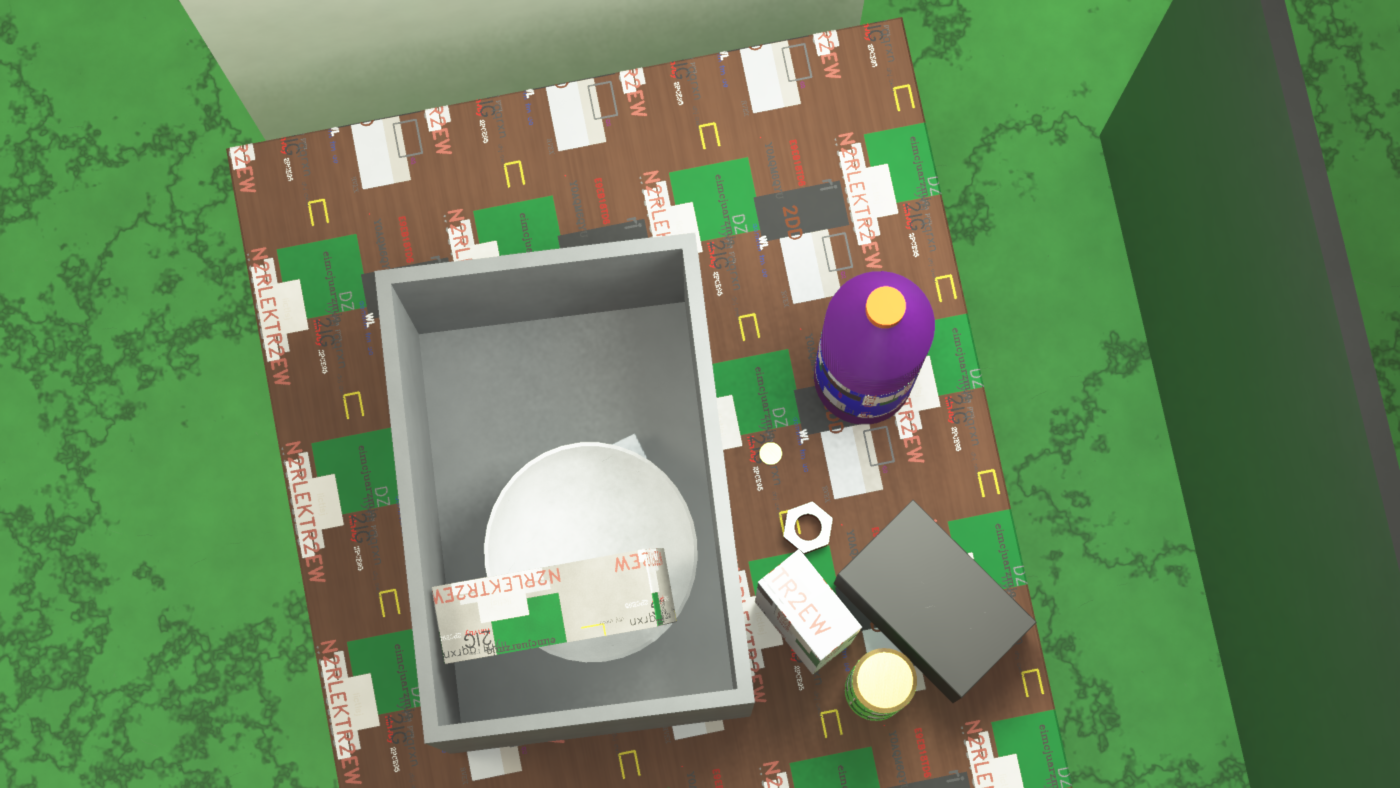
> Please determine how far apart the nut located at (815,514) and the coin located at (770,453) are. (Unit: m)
0.07m
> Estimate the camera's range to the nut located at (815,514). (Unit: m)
2.38m
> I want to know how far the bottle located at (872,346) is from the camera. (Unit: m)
2.16m
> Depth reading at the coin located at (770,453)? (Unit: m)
2.41m
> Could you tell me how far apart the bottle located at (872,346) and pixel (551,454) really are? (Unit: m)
0.32m
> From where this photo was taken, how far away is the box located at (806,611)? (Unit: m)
2.21m
